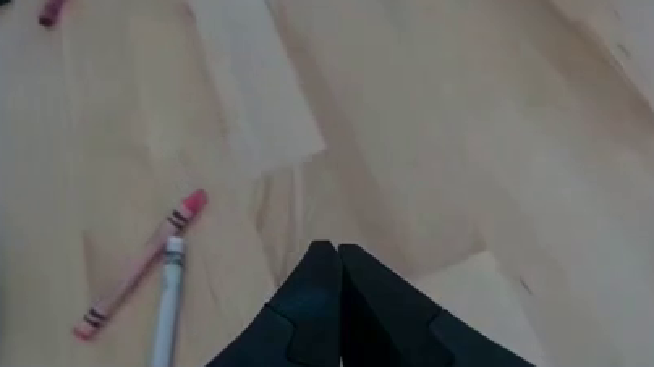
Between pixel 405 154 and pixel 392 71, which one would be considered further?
pixel 392 71

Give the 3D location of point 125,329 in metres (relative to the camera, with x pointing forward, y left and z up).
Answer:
(0.247, 0.096, -0.070)

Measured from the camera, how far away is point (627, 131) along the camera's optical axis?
24.3 centimetres

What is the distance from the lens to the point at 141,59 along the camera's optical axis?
327mm

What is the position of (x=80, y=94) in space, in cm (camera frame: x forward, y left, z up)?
(32.3, 15.7, 5.7)

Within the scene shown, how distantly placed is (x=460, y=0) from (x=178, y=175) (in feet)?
0.598

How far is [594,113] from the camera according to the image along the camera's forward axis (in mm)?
250

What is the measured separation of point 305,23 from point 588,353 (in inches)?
8.67

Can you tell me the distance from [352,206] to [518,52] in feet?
0.382

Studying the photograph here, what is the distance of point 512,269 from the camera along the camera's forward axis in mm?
225

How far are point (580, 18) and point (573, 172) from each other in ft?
0.291

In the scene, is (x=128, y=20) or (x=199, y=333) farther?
(x=128, y=20)

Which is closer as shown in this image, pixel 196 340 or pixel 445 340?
pixel 445 340

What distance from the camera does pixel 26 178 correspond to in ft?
0.989

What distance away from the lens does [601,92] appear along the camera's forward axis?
0.832 feet

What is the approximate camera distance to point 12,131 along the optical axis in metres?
0.321

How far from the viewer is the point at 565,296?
0.712 feet

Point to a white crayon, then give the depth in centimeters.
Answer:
[169,306], 24.2 centimeters
